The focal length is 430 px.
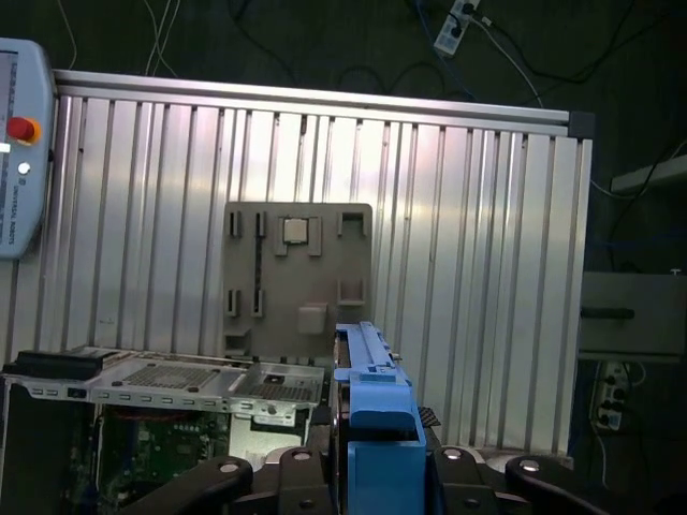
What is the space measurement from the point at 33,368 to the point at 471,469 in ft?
1.669

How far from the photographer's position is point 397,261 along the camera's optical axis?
60.9 centimetres

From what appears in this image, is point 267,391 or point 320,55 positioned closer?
point 267,391

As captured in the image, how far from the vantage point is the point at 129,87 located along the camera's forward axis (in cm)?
61.0

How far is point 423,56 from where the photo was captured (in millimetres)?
1444

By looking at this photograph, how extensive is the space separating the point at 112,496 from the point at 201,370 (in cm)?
25.0

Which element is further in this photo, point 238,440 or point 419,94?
point 419,94

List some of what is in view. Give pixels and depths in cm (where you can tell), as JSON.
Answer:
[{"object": "pendant", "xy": [16, 138], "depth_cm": 55.6}, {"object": "disk", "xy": [367, 370]}]

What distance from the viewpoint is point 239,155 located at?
61.1 centimetres

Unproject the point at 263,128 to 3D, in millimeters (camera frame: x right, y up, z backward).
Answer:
(-113, 196, -611)

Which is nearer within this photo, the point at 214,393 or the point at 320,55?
the point at 214,393

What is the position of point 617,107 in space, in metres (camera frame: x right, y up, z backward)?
(0.946, 0.535, -1.440)

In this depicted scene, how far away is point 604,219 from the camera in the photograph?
1439 millimetres

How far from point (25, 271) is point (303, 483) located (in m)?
0.680

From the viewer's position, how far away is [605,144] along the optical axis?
4.720 ft

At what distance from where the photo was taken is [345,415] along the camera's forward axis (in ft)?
0.413

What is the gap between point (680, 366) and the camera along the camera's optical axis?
142.4 cm

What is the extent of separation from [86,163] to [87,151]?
17 mm
